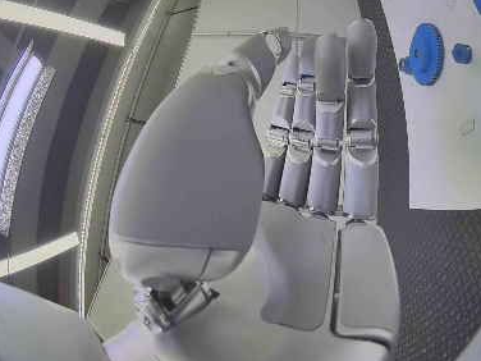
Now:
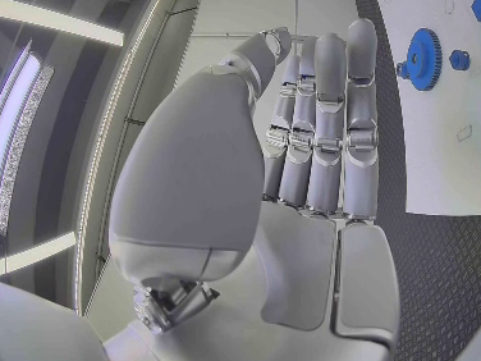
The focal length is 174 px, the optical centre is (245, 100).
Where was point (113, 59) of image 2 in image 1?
[114, 59]
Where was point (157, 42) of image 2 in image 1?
[159, 42]
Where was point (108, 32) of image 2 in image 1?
[108, 32]
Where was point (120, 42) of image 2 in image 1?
[121, 43]
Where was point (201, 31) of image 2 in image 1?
[202, 30]
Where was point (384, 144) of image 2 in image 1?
[387, 140]
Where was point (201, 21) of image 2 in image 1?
[202, 20]
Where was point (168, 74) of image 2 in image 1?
[169, 74]
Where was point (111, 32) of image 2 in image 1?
[112, 32]
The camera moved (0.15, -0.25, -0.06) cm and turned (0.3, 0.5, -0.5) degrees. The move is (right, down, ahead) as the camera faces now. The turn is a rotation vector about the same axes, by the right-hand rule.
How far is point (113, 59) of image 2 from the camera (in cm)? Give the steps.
In image 1: (114, 59)
Lens distortion: too large to triangulate
Depth by eye ≈ 124.8 cm
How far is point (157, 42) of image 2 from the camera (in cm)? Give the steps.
In image 1: (159, 42)
Lens distortion: too large to triangulate
Depth by eye ≈ 175.3 cm
